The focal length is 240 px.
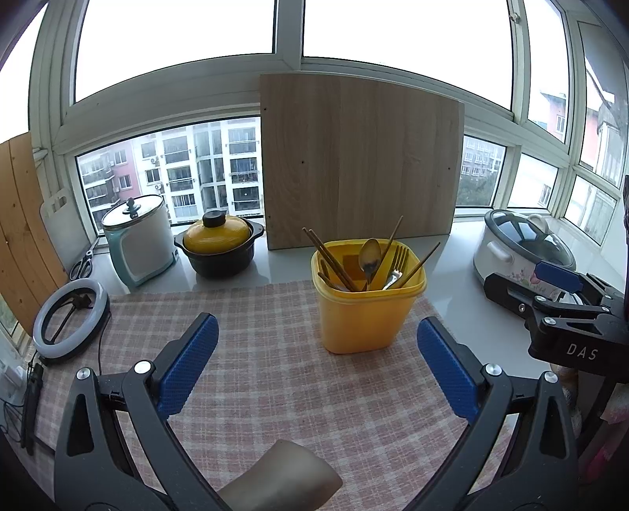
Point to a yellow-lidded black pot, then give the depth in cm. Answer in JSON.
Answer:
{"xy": [218, 243], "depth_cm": 44.5}

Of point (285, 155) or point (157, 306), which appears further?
point (285, 155)

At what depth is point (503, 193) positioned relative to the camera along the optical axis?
78.4 cm

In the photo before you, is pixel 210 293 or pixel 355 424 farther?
pixel 210 293

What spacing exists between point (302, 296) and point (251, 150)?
398 millimetres

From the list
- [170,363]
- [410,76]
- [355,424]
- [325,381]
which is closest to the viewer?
[170,363]

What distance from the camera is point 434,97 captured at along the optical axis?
1.601ft

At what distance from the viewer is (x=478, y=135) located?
2.086ft

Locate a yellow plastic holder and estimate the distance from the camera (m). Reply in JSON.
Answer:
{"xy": [364, 318], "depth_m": 0.286}

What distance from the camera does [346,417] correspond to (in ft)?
0.841

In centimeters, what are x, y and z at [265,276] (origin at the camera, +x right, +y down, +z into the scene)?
(-10.5, 5.9, 49.8)

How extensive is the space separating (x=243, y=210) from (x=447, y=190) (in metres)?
0.593

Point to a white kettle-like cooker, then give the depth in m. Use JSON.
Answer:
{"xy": [138, 236], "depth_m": 0.404}

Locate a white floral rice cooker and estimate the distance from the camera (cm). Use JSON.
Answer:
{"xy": [523, 251], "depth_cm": 33.4}

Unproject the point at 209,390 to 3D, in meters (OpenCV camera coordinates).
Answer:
(-0.150, 0.202, 0.275)

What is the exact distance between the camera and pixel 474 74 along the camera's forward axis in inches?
21.44

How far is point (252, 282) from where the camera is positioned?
483 millimetres

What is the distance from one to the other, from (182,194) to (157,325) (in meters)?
0.387

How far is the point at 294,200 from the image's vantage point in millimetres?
544

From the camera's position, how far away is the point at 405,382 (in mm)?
298

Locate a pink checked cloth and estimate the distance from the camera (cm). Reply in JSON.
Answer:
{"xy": [275, 374], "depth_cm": 31.2}

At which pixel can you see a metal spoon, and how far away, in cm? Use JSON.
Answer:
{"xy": [370, 255], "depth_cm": 34.0}

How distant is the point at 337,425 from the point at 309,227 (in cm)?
43.5
